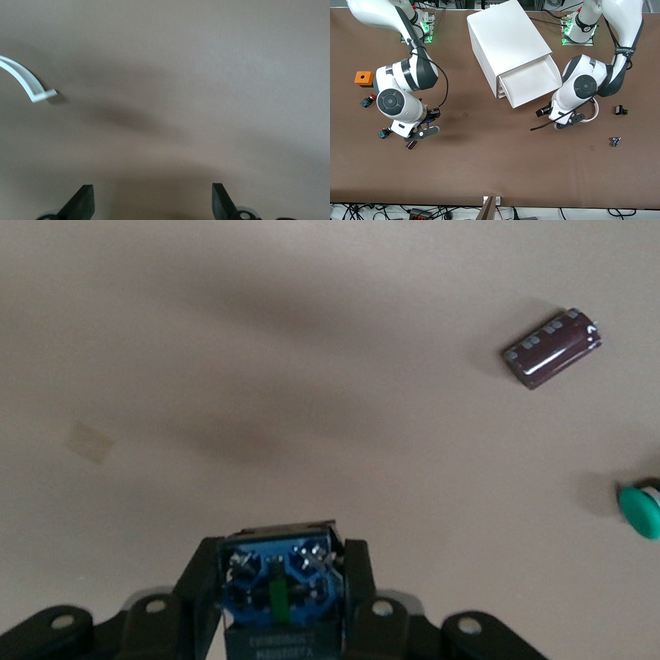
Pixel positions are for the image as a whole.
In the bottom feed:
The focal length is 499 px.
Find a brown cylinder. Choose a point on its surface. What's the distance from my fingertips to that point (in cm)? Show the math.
Where the fingertips would meet: pixel (286, 568), depth ≈ 16.4 cm
Brown cylinder: pixel (550, 348), depth ≈ 30.7 cm
Forward = object depth - fingertip depth = 30.7 - 16.4 = 14.3 cm
Right of the fingertips ≈ 15.4 cm
Down from the fingertips ≈ -8.4 cm
Distance = sqrt(forward^2 + right^2 + down^2) = sqrt(14.3^2 + 15.4^2 + (-8.4)^2) = 22.6 cm
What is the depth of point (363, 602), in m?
0.119
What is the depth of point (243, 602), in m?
0.144
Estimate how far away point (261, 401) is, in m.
0.341
